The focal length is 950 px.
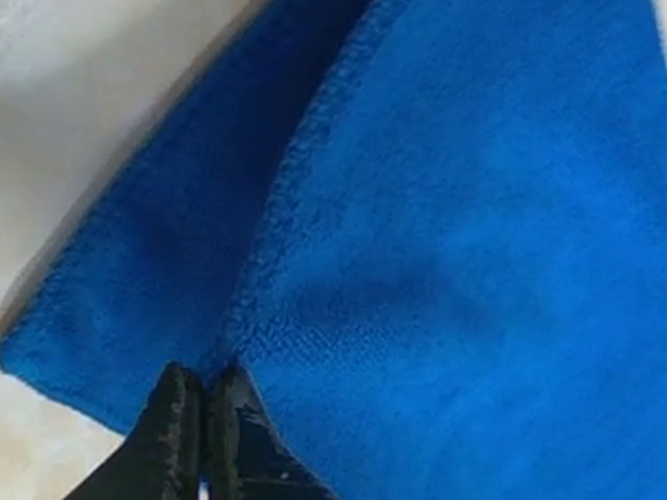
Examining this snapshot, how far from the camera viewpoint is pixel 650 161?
269mm

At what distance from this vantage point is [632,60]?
24.4 cm

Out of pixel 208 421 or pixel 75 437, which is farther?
pixel 75 437

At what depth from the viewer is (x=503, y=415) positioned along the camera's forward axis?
0.278m

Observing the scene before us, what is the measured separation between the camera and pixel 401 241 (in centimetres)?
21.8

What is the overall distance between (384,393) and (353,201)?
0.055 m

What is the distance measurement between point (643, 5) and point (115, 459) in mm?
184

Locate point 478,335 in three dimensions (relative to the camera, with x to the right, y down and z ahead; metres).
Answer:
(0.037, 0.022, 0.253)

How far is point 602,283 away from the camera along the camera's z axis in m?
0.281

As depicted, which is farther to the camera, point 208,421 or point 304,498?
point 208,421

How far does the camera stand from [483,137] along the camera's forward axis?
22.2cm

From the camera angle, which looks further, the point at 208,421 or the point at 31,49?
the point at 31,49

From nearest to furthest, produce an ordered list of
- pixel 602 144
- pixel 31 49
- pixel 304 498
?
pixel 304 498, pixel 31 49, pixel 602 144

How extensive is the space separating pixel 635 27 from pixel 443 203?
6.5 centimetres

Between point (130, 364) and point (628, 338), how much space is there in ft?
0.575

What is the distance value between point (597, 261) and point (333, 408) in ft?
0.316

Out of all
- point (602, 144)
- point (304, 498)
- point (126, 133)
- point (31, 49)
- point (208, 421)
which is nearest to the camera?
point (304, 498)

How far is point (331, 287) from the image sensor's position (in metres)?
0.209

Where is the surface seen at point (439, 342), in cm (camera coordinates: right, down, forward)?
(2.5, 2.3, 24.2)

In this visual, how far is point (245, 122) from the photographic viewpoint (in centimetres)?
17.7

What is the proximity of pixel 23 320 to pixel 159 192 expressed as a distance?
0.035 metres

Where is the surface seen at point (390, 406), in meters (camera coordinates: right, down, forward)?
(0.013, 0.039, 0.238)

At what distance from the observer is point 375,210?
0.208 m
